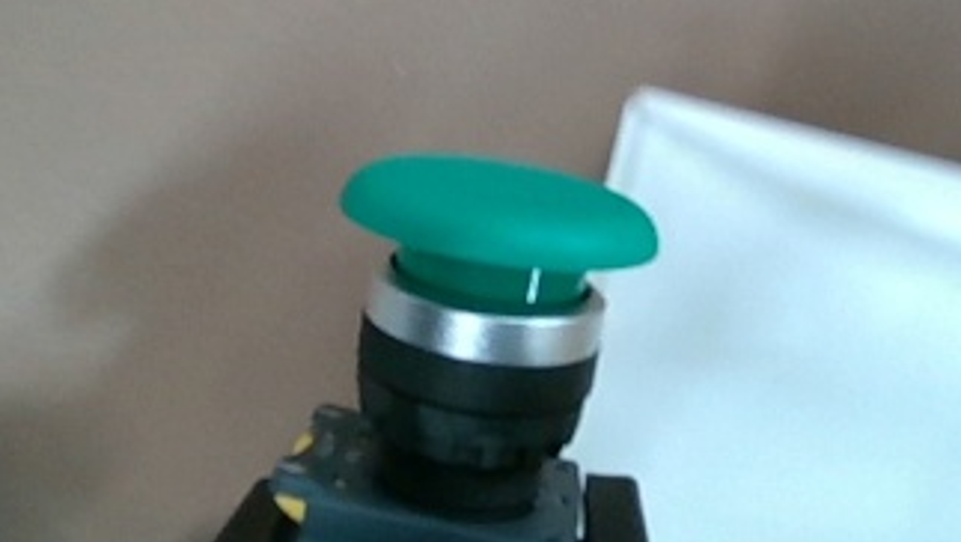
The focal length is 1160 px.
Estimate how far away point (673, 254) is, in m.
0.287
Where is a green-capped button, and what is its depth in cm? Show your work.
Pixel: (504, 239)
Endpoints: (343, 210), (645, 261)
Size in pixels = sqrt((645 - 343)**2 + (261 - 210)**2) = 306 px
Real size ~ 3.8 cm
Depth = focal length * real size / size in pixels = 1160 * 3.8 / 306 = 14.4 cm
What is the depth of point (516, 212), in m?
0.137
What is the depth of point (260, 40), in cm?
36.9
